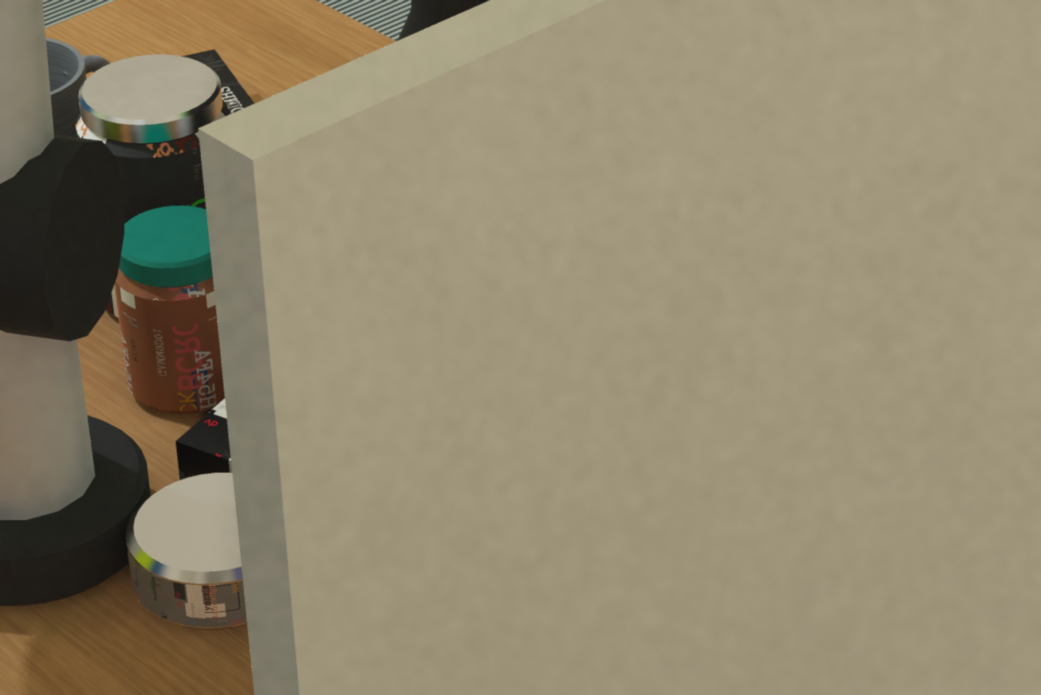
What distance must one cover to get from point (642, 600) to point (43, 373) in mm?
563

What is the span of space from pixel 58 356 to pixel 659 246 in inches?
24.33

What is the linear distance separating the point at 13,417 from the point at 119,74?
267mm

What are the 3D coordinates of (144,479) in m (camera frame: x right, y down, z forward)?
(-0.184, 0.065, 1.361)

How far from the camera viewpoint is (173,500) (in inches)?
52.80

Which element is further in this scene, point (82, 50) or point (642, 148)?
point (82, 50)

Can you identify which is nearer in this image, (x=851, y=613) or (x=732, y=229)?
(x=732, y=229)

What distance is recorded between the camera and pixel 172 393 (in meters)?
1.447

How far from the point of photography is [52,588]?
4.352 feet

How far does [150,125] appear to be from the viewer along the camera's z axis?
145.4 centimetres

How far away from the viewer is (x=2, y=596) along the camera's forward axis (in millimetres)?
1325

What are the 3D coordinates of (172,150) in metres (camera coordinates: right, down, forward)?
(-0.183, -0.103, 1.464)

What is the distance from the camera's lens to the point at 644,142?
0.712 meters

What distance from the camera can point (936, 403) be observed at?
0.865 meters

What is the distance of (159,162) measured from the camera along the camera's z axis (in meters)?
1.463

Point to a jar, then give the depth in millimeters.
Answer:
(169,311), 1418 millimeters

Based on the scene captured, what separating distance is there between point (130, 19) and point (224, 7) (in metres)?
0.063

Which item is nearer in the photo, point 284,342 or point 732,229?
point 284,342
